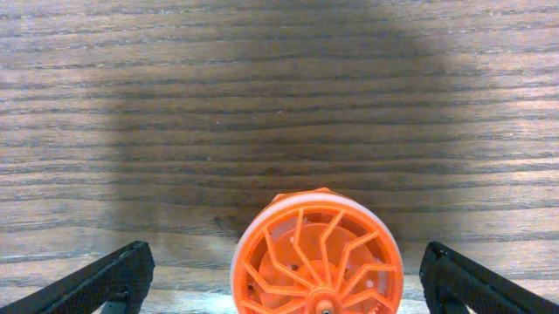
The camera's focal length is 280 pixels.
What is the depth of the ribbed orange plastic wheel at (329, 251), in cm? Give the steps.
Physical span ≈ 4.8 cm
Edge pixels: (236, 251), (398, 251)
Span in pixels = 398 − 236 = 162 px
Depth = focal length × physical span ÷ span in pixels = 280 × 4.8 ÷ 162 = 8.3 cm
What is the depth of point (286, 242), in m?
0.088
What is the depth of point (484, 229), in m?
0.108
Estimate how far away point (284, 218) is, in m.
0.086
